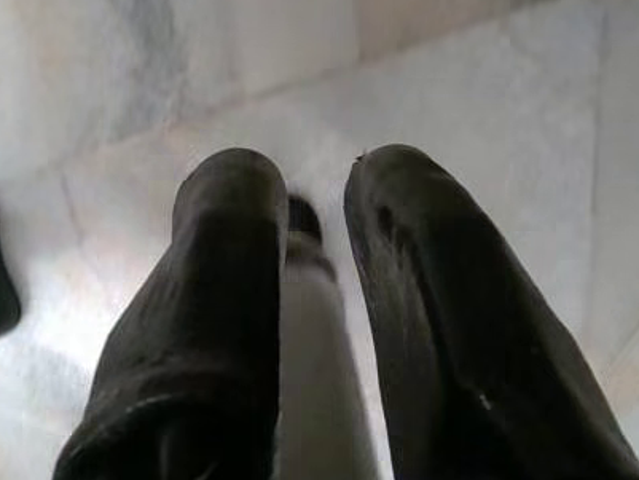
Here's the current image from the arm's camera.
**Question:** Can you tell how far the spot at (497, 19) is from the camera? (Unit: millimeters) Roughly is fine. Use a full sentence.
**Answer:** Relative to the camera, the spot at (497, 19) sits at a depth of 595 mm.

**Question:** How far away from the viewer does the spot at (215, 31) sit? (Unit: millimeters) Roughly is fine. Use a full sentence.
**Answer:** Relative to the camera, the spot at (215, 31) sits at a depth of 575 mm.

**Question:** What is the depth value of the spot at (85, 246)? (Unit: millimeters) Roughly is fine. Use a full sentence.
**Answer:** Relative to the camera, the spot at (85, 246) sits at a depth of 597 mm.

**Question:** Camera distance of the spot at (553, 168)? (Unit: millimeters) Roughly is fine. Tell me briefly.
**Answer:** The spot at (553, 168) sits 621 mm from the camera.

